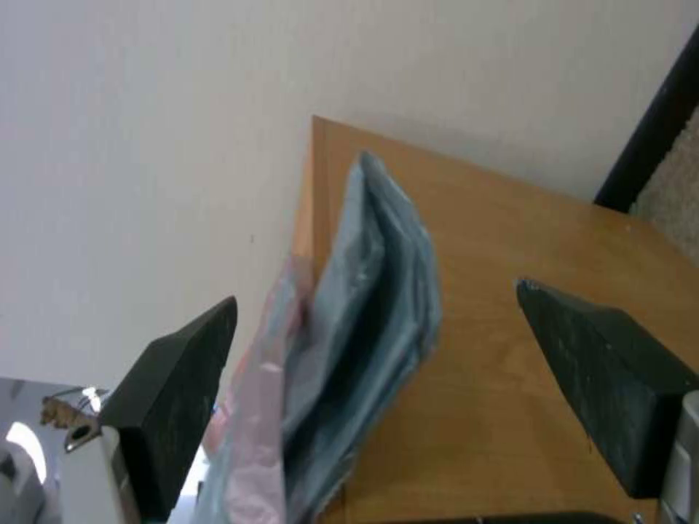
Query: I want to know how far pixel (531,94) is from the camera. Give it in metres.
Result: approximately 0.403 m
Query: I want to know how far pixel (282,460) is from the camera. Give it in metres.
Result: approximately 0.128 m
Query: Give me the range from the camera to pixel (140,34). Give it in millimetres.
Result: approximately 344 mm
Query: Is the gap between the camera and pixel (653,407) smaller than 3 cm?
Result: no
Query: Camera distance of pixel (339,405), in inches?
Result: approximately 4.7 in
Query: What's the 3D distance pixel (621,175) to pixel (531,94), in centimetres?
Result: approximately 16.1 cm
